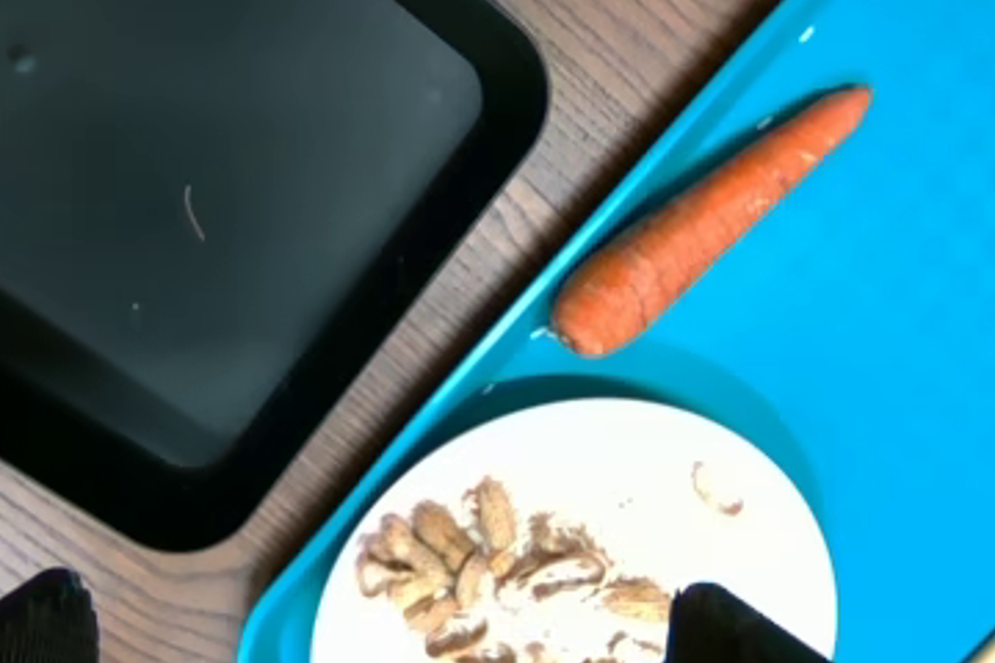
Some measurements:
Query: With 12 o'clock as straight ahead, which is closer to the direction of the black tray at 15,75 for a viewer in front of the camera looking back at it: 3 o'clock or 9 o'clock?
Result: 3 o'clock
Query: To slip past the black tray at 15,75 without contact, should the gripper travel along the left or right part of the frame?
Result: right
